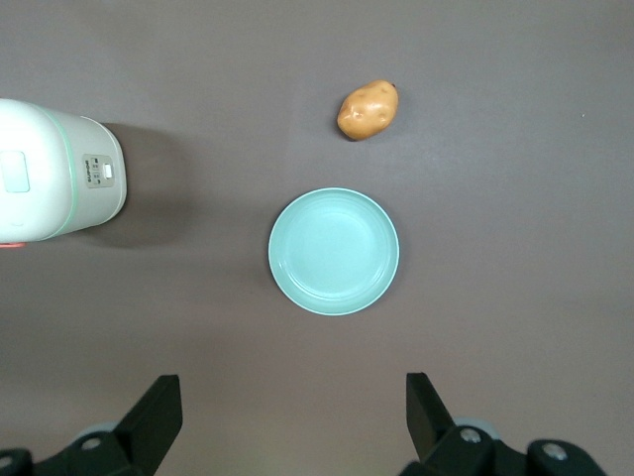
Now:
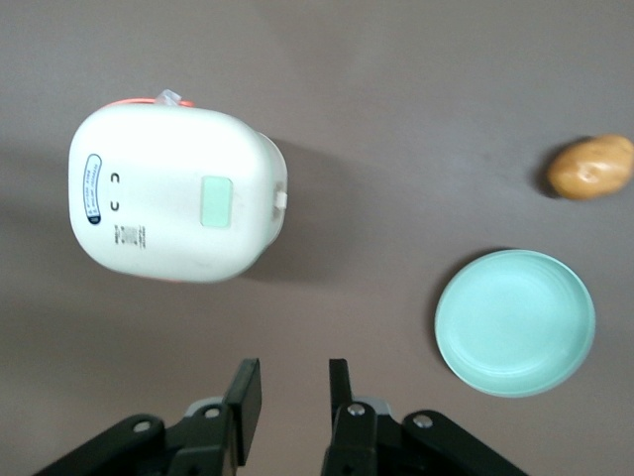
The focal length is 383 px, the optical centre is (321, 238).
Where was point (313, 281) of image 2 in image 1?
[166, 241]
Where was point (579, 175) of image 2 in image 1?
[352, 116]
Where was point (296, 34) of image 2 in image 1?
[110, 30]
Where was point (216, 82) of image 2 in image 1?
[51, 81]
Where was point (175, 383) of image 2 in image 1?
[68, 350]
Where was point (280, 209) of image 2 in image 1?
[108, 179]
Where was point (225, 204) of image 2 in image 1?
[23, 173]
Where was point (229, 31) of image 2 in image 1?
[52, 34]
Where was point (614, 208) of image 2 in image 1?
[403, 142]
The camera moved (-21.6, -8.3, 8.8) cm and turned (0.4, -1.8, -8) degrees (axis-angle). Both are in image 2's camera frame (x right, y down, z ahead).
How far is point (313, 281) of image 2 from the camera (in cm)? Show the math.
In image 1: (166, 241)
Lens distortion: small
With the camera's turn undone = (166, 241) rotated by (-0.4, 1.8, 8) degrees = (181, 223)
Disparity in x = 181 - 313 = -132 px
Pixels from centre = 181 - 321 = -140 px
Depth = (focal length * move right - pixels from centre * move ahead) / disparity = (383 * (-21.6) - (-140) * 8.8) / (-132) = (-8272.8 - (-1232)) / (-132) = -7040.8 / (-132) = 53.3 cm
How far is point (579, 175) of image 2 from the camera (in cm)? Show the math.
In image 1: (352, 116)
Lens distortion: small
With the camera's turn undone = (352, 116) rotated by (-0.4, 1.8, 8) degrees = (381, 125)
Disparity in x = 381 - 579 = -198 px
Pixels from centre = 381 - 321 = 60 px
Depth = (focal length * move right - pixels from centre * move ahead) / disparity = (383 * (-21.6) - 60 * 8.8) / (-198) = (-8272.8 - 528) / (-198) = -8800.8 / (-198) = 44.4 cm
